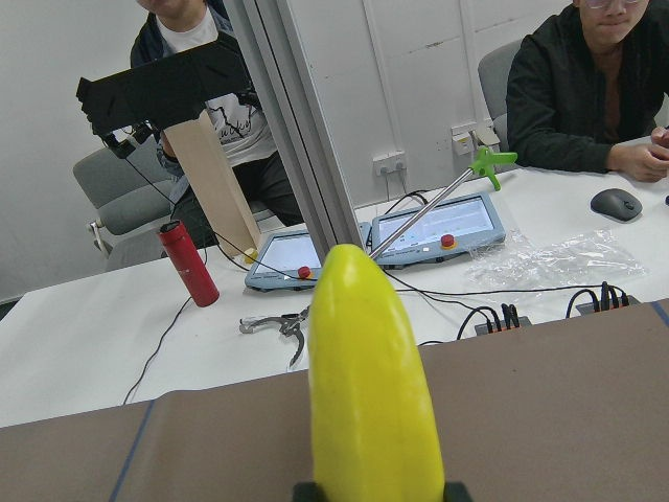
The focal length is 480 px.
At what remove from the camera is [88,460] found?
2.473 ft

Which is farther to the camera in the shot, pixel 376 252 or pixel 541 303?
pixel 376 252

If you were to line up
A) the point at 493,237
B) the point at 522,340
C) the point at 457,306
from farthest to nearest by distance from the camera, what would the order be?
the point at 493,237 → the point at 457,306 → the point at 522,340

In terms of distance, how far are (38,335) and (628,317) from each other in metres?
1.40

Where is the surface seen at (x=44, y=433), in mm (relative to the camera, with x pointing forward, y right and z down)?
(838, -507, 320)

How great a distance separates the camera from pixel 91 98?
1150 mm

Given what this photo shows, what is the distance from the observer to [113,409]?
83.6 centimetres

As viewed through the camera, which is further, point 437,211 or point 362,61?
point 362,61

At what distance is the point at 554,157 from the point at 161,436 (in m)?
1.10

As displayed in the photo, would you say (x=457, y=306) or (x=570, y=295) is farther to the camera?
(x=457, y=306)

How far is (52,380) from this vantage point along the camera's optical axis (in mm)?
1131

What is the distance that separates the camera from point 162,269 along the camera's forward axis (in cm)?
144.7

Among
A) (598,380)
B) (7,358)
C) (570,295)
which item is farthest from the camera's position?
(7,358)

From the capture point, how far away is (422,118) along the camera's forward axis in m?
2.49

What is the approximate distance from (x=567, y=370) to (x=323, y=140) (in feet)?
1.43

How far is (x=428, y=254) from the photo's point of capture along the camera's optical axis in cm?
106.6

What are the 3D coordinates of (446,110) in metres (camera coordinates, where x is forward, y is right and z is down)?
(2.468, 0.567, -0.710)

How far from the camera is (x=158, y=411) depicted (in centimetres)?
80.0

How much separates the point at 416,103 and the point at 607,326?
1.97m

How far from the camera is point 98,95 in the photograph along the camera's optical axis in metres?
1.15

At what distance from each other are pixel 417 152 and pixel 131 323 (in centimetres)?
180.1

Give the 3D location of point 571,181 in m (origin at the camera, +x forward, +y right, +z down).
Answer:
(1.192, 0.581, -0.168)

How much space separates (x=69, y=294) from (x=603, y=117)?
1.65 meters
